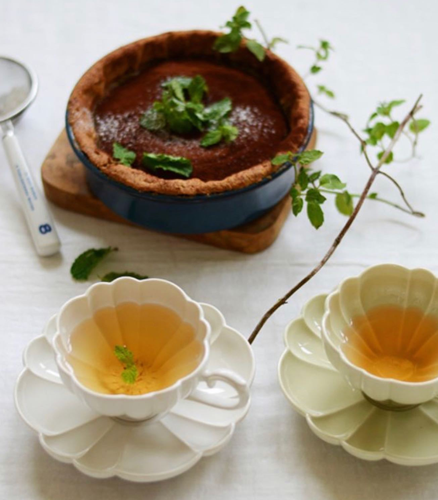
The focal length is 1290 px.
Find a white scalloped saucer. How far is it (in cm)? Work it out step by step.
Position in the image: (127, 438)
Opposite edges: (27, 422), (248, 406)
Apparent size = √((248 - 27)² + (422 - 406)²) = 222 px
Actual size ≈ 14.1 cm
Depth = focal length × actual size / apparent size = 1290 × 14.1 / 222 = 81.9 cm
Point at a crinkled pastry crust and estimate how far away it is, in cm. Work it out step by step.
Position in the image: (185, 50)
Opposite edges: (67, 110), (309, 104)
Apparent size = √((309 - 67)² + (110 - 104)²) = 242 px
Actual size ≈ 18.6 cm
Depth = focal length × actual size / apparent size = 1290 × 18.6 / 242 = 99.1 cm
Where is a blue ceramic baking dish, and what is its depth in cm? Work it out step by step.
Position in the image: (193, 205)
Opposite edges: (91, 191), (279, 199)
Apparent size = √((279 - 91)² + (199 - 191)²) = 188 px
Actual size ≈ 13.6 cm
Depth = focal length × actual size / apparent size = 1290 × 13.6 / 188 = 93.3 cm
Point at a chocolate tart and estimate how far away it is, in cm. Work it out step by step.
Position in the image: (214, 166)
Opposite edges: (66, 126), (308, 138)
Apparent size = √((308 - 66)² + (138 - 126)²) = 242 px
Actual size ≈ 18.2 cm
Depth = focal length × actual size / apparent size = 1290 × 18.2 / 242 = 97.0 cm
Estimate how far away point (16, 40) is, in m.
1.122
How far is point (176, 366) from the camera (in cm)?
81.7
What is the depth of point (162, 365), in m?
0.826
